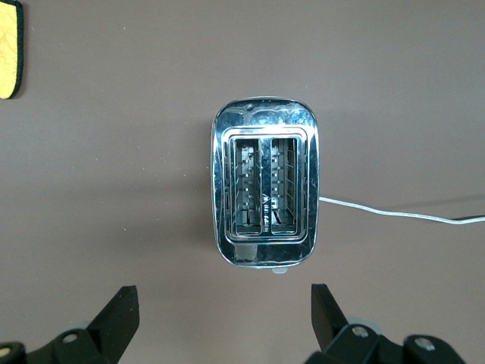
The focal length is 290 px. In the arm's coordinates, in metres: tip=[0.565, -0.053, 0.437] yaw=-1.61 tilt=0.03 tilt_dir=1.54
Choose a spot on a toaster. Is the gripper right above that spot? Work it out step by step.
Toaster: at (264, 191)
Where the gripper would land: (241, 194)
Error right in the picture ~ 0.036 m
Error up in the picture ~ 0.017 m
Picture right, in the arm's axes = (cos(yaw), sin(yaw)) = (cos(-1.61), sin(-1.61)) = (-0.039, -0.999)
Picture up, in the arm's axes = (-sin(yaw), cos(yaw)) = (0.999, -0.039)
Move = error right * picture right + error up * picture up = 0.036 * (-0.039, -0.999) + 0.017 * (0.999, -0.039) = (0.016, -0.037) m
Target = tip + move = (0.565, -0.053) + (0.016, -0.037) = (0.581, -0.090) m
Distance to move = sqrt(0.016**2 + (-0.037)**2) = 0.040 m
Lined up (within 0.02 m)? 0.040 >= 0.02, so no
